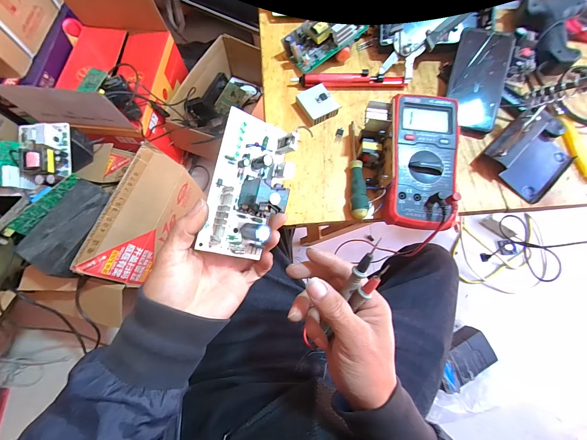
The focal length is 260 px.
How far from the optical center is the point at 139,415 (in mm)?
219

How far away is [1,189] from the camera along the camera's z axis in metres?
0.69

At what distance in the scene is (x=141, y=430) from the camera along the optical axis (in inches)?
8.62

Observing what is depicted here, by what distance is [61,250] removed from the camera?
53.1cm

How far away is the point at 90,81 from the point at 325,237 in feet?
2.49

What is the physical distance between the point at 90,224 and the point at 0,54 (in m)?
0.54

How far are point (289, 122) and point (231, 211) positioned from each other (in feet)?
0.68

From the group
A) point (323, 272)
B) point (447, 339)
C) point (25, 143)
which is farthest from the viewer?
point (25, 143)

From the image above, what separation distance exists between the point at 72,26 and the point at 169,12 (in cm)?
36.1

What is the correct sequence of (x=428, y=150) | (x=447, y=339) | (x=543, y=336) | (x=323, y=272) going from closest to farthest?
(x=323, y=272) < (x=428, y=150) < (x=447, y=339) < (x=543, y=336)

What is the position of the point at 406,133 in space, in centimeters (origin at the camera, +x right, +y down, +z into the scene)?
(14.8, -11.4, 34.8)

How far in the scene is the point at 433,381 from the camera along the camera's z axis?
1.387 ft

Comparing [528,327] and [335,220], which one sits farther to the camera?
[528,327]

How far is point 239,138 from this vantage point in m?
0.27

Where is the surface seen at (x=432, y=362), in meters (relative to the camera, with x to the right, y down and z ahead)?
(0.225, 0.231, 0.428)

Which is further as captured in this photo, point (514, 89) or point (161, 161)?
point (161, 161)

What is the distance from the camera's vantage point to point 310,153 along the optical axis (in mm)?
394

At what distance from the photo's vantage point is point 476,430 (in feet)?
2.60

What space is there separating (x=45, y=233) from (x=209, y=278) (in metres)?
0.49

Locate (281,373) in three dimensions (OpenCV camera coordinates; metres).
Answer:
(-0.016, 0.210, 0.363)

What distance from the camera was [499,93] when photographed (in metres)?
0.39

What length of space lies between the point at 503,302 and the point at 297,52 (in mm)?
1185

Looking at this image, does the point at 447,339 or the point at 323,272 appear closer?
the point at 323,272
